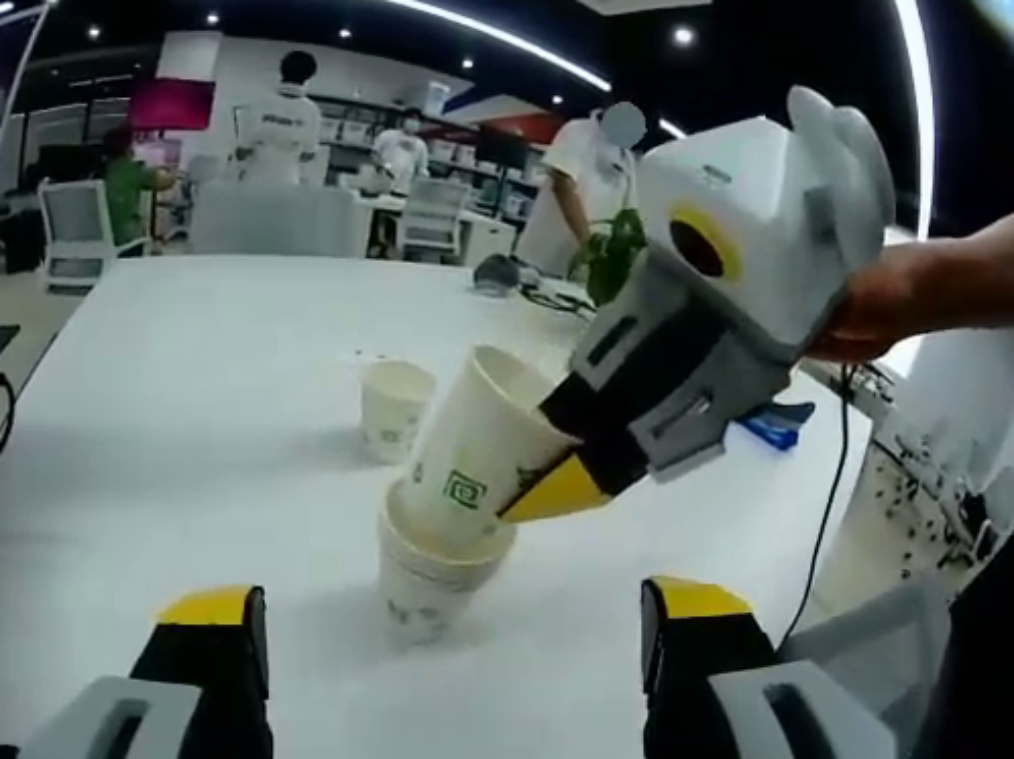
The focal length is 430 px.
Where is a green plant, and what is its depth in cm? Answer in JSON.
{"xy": [609, 255], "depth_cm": 79.7}
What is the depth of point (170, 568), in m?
0.255
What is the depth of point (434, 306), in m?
0.912
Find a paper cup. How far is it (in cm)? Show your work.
Location: (396, 387)
Endpoints: (395, 463), (399, 361)
Apparent size = √((399 − 395)² + (463 − 361)²) = 102 px
Physical size ≈ 10.1 cm
Distance = focal length × physical size ÷ apparent size = 430 × 10.1 ÷ 102 = 42.6 cm
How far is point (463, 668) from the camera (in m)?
0.251
